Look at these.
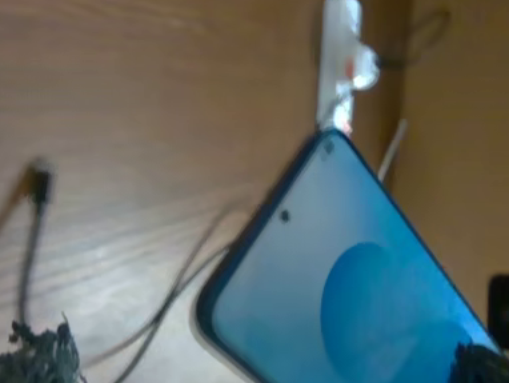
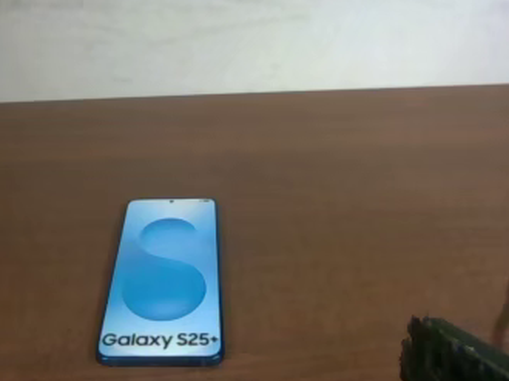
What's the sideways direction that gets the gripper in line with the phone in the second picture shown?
left

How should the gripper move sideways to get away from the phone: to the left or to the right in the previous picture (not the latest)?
left

